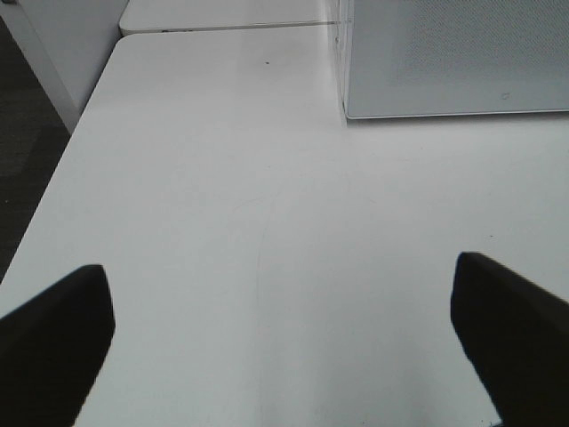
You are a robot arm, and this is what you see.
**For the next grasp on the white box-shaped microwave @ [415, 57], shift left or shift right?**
Right

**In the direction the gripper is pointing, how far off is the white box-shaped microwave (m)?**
0.375m

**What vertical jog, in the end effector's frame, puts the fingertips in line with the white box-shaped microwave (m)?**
0.042m up

